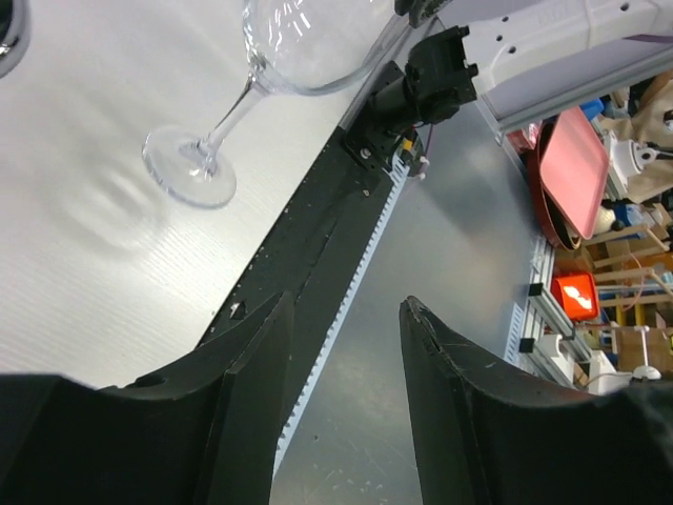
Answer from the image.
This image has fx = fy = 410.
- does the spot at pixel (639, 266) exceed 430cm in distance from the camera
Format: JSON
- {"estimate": false}
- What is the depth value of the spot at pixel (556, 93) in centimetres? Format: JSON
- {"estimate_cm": 76.0}
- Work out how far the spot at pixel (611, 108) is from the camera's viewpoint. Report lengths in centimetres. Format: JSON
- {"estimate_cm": 159.4}
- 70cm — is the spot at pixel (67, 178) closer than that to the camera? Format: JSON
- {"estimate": true}
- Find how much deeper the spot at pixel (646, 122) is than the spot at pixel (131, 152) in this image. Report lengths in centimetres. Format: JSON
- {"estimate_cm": 105.9}
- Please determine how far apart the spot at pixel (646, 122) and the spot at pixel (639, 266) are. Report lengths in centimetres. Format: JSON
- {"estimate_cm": 186.1}
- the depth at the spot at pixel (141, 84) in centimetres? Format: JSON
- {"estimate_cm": 35.6}
